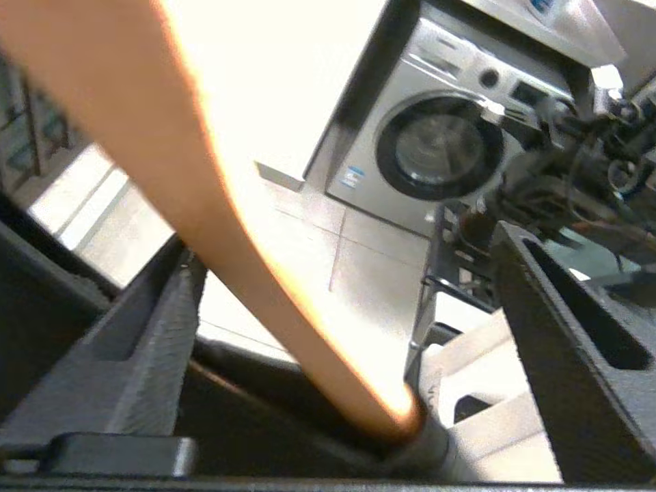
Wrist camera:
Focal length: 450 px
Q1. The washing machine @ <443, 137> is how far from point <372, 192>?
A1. About 1.2 feet.

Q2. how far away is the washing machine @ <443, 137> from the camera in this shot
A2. About 4.9 feet.

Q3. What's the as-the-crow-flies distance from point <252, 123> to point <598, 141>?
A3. About 4.2 feet.

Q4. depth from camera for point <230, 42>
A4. About 4.6 feet.

